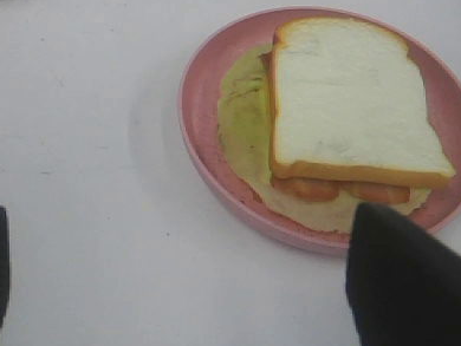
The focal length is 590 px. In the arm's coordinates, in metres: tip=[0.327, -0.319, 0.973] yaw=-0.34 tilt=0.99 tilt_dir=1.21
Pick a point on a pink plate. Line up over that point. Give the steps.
Pink plate: at (203, 87)
Spot straight below the gripper: below the image
Gap right in the image ~ 0.033 m
Gap up in the image ~ 0.219 m
Image right, in the arm's axes = (cos(yaw), sin(yaw)) = (cos(-0.34), sin(-0.34)) = (0.943, -0.333)
Image up, in the arm's axes = (-sin(yaw), cos(yaw)) = (0.333, 0.943)
Move = gap right * image right + gap up * image up = 0.033 * (0.943, -0.333) + 0.219 * (0.333, 0.943) = (0.104, 0.196) m
Goal = tip + move = (0.327, -0.319) + (0.104, 0.196) = (0.431, -0.123) m
Length of the move = sqrt(0.104**2 + 0.196**2) = 0.222 m
Lined up before the move (within 0.02 m)? 0.222 >= 0.02, so no
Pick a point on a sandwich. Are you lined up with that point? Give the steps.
Sandwich: at (352, 106)
Spot straight below the gripper: below the image
Gap right in the image ~ 0.126 m
Gap up in the image ~ 0.174 m
Image right, in the arm's axes = (cos(yaw), sin(yaw)) = (cos(-0.34), sin(-0.34)) = (0.943, -0.333)
Image up, in the arm's axes = (-sin(yaw), cos(yaw)) = (0.333, 0.943)
Move = gap right * image right + gap up * image up = 0.126 * (0.943, -0.333) + 0.174 * (0.333, 0.943) = (0.177, 0.122) m
Goal = tip + move = (0.327, -0.319) + (0.177, 0.122) = (0.504, -0.197) m
Length of the move = sqrt(0.177**2 + 0.122**2) = 0.215 m
Lined up (within 0.02 m)? 0.215 >= 0.02, so no
